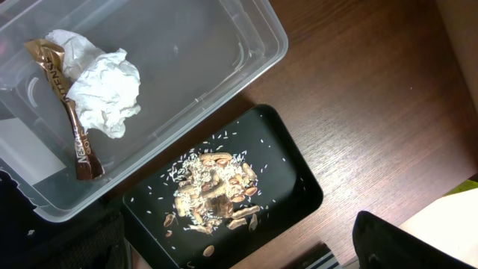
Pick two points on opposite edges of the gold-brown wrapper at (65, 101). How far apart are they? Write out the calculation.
True span ≈ 17.2 cm
Opposite edges: (40, 39), (95, 177)
Span in the image = √((95 − 40)² + (177 − 39)²) = 149 px
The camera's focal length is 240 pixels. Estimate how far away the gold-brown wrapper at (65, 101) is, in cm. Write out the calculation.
Distance = focal length × true span / span in the image = 240 × 17.2 / 149 = 27.7 cm
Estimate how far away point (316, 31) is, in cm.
36.8
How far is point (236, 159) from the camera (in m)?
0.374
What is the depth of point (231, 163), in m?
0.374
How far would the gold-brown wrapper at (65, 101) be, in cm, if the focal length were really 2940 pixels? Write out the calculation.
Distance = focal length × true span / span in the image = 2940 × 17.2 / 149 = 339.4 cm
